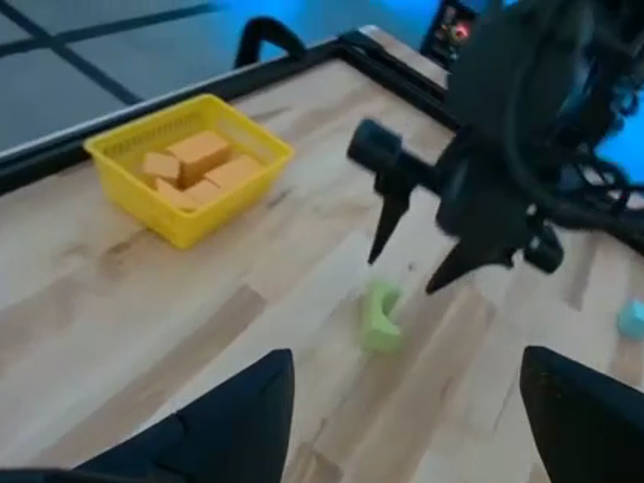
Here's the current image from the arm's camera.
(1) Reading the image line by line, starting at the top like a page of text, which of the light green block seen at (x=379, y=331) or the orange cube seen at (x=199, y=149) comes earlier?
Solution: The orange cube.
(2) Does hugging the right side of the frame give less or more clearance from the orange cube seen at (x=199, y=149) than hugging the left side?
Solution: More.
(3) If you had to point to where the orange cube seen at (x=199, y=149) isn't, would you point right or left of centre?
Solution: Right.
